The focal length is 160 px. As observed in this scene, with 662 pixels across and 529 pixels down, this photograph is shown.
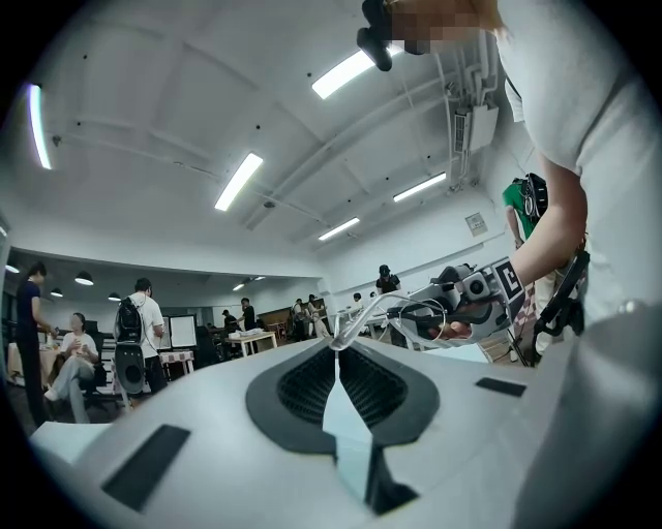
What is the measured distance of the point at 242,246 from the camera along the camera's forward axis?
3.496 metres

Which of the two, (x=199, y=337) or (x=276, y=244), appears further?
(x=276, y=244)

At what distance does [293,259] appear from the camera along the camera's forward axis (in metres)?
4.768

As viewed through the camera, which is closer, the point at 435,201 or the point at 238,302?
the point at 435,201

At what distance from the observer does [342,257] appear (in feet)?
17.821

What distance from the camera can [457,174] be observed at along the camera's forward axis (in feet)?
10.410

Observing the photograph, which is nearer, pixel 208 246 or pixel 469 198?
pixel 208 246

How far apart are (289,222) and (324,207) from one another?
106.6 cm

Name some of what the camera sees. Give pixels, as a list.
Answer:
- glasses [374, 305]

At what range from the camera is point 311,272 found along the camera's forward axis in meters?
5.299

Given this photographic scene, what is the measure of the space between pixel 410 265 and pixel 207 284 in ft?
24.098

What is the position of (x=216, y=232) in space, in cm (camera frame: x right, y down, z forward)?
(-262.8, -64.7, 300.5)

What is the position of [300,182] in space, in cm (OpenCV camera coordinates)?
(-66.2, -158.5, 288.2)

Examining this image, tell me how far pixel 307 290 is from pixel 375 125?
16.946ft

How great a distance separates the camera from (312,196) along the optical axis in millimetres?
3517

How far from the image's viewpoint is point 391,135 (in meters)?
2.339

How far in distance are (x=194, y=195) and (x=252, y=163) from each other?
80.13 inches

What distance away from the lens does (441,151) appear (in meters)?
2.647
